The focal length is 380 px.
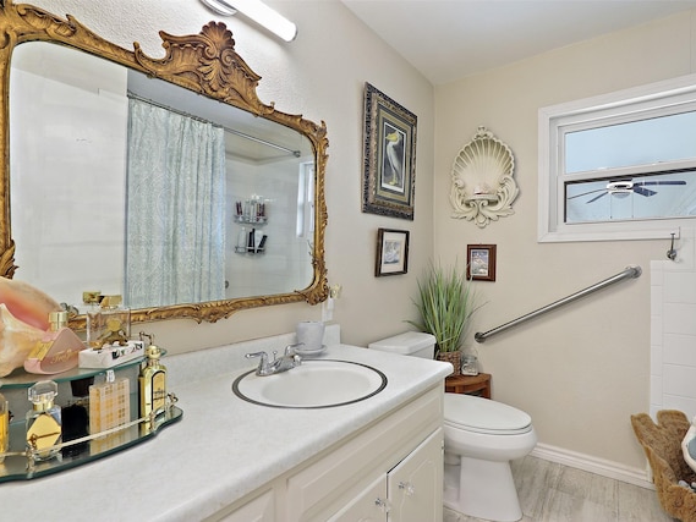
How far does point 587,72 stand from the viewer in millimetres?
2024

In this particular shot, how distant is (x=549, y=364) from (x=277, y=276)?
5.47 ft

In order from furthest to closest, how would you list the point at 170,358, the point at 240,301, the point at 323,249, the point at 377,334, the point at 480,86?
1. the point at 480,86
2. the point at 377,334
3. the point at 323,249
4. the point at 240,301
5. the point at 170,358

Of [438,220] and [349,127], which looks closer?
[349,127]

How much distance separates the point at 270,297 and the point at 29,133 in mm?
808

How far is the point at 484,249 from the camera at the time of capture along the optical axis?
7.68ft

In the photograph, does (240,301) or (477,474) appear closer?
(240,301)

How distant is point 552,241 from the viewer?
83.1 inches

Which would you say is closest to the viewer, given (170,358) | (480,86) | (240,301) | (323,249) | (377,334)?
(170,358)

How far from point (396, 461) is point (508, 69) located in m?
2.27

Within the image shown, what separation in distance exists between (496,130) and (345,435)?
6.91ft

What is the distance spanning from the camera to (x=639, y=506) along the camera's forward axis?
67.4 inches

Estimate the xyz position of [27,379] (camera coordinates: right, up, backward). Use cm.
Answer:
(-57, -21, -69)

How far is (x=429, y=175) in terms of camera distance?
2.50 metres

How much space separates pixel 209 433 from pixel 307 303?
81 cm

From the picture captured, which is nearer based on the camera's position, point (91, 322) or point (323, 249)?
point (91, 322)

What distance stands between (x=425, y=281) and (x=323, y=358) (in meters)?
1.21

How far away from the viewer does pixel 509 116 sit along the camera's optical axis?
226 cm

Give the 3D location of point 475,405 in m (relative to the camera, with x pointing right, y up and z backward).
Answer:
(0.62, -0.70, -1.82)

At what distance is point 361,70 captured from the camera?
1870 mm

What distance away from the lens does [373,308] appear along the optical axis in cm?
196

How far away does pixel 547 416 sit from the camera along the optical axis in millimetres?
2128

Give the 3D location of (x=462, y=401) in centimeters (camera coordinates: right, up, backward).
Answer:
(58, -70, -187)
